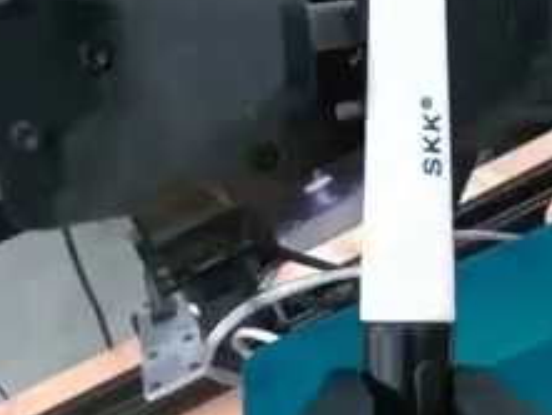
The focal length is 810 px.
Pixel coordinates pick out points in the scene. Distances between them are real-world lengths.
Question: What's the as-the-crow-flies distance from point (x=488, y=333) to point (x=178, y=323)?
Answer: 30 centimeters.

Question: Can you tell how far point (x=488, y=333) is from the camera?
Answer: 45 centimeters.

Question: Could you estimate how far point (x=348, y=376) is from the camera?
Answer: 10 centimeters.

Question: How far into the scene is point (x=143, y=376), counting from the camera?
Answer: 63 centimeters.

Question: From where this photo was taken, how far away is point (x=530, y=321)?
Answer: 45 centimeters.

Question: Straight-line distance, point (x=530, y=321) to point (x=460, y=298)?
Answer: 4 centimeters.

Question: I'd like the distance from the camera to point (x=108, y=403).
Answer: 60 centimeters.

